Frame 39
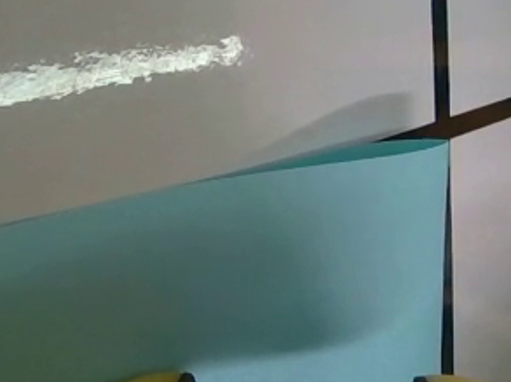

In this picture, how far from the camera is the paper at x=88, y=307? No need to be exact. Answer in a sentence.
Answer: The paper at x=88, y=307 appears at a camera distance of 9 centimetres.
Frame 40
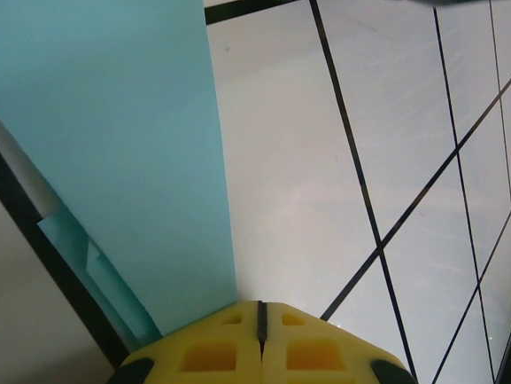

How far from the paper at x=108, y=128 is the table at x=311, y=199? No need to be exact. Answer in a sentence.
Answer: As the crow flies, the table at x=311, y=199 to the paper at x=108, y=128 is 7 centimetres.
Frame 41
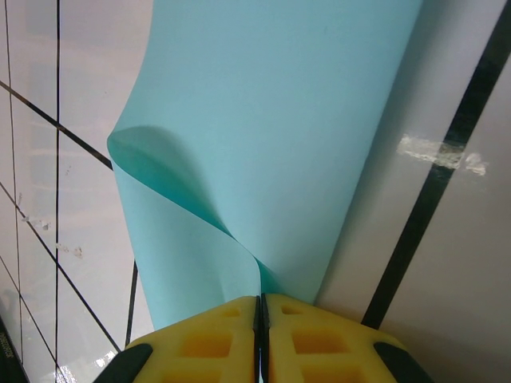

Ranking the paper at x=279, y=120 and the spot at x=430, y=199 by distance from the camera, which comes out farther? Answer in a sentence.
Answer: Comparing the paper at x=279, y=120 with the spot at x=430, y=199, the object at greater depth is the paper at x=279, y=120.
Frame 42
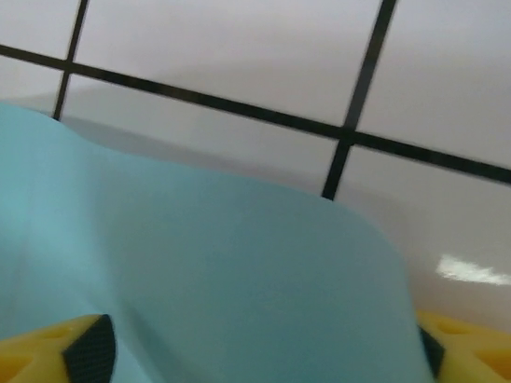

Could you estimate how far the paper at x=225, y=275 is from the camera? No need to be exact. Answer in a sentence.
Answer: In camera coordinates, the paper at x=225, y=275 has a depth of 11 centimetres.
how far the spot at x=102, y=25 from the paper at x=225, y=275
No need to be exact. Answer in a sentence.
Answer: The segment joining the spot at x=102, y=25 and the paper at x=225, y=275 has a length of 9 centimetres.
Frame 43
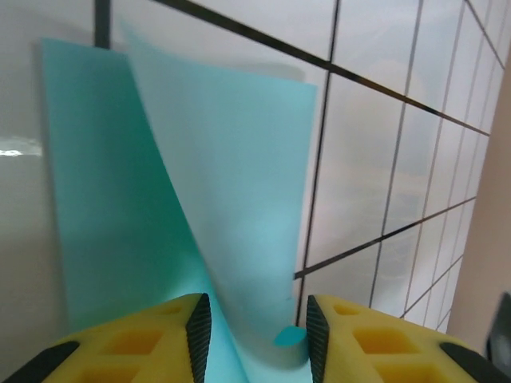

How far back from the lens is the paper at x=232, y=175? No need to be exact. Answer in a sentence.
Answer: The paper at x=232, y=175 lies at roughly 11 centimetres from the camera.
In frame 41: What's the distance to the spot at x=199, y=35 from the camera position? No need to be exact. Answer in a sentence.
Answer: The z-distance from the camera to the spot at x=199, y=35 is 10 centimetres.
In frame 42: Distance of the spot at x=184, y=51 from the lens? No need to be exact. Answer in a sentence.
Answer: From the lens, the spot at x=184, y=51 is about 11 centimetres away.
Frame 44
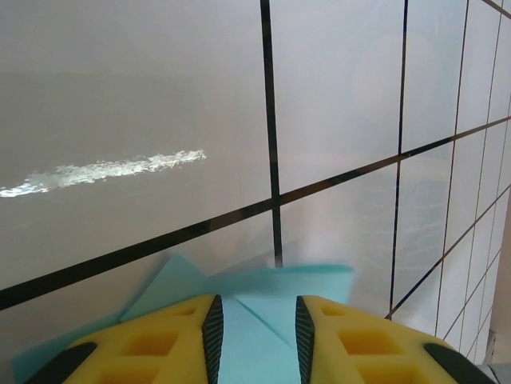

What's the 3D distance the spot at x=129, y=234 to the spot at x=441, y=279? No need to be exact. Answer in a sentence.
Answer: The straight-line distance between the spot at x=129, y=234 and the spot at x=441, y=279 is 28 centimetres.
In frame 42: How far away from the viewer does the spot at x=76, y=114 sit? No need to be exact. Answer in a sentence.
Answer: The camera sees the spot at x=76, y=114 at a depth of 13 centimetres.
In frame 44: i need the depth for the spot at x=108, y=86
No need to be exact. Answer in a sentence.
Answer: In camera coordinates, the spot at x=108, y=86 has a depth of 7 centimetres.
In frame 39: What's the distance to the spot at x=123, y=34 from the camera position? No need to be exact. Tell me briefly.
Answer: The depth of the spot at x=123, y=34 is 8 centimetres.
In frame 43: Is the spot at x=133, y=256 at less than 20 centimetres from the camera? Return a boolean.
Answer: True
